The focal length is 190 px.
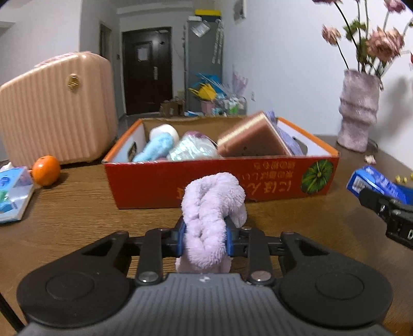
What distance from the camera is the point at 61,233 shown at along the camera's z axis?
0.626ft

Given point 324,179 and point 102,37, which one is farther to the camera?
point 102,37

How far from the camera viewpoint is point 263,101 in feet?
4.931

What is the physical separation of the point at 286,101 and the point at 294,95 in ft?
0.339

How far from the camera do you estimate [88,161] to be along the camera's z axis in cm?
36.1

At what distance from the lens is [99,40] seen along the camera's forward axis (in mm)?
2296

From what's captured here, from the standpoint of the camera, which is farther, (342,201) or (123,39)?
(123,39)

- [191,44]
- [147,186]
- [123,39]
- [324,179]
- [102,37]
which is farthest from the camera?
[123,39]

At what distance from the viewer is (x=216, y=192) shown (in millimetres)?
149

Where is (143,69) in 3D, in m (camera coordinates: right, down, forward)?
(-1.449, -2.423, 3.865)

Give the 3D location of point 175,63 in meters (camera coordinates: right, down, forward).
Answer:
(-0.701, -2.547, 3.969)

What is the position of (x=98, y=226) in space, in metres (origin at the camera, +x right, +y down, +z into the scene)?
(-0.135, 0.067, 0.210)

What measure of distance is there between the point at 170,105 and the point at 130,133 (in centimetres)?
385.8

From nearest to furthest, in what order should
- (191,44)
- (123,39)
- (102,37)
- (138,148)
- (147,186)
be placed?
(147,186)
(138,148)
(191,44)
(102,37)
(123,39)

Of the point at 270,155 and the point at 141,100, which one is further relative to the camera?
the point at 141,100

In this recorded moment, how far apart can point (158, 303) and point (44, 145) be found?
17.00 inches

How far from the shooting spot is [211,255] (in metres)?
0.109

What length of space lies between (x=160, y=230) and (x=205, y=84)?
2.607 meters

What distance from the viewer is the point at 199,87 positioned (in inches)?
98.46

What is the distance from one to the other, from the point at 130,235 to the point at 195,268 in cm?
12.2

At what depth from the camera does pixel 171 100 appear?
13.890ft

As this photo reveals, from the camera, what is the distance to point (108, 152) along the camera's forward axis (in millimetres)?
418

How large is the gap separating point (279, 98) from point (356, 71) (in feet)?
3.101
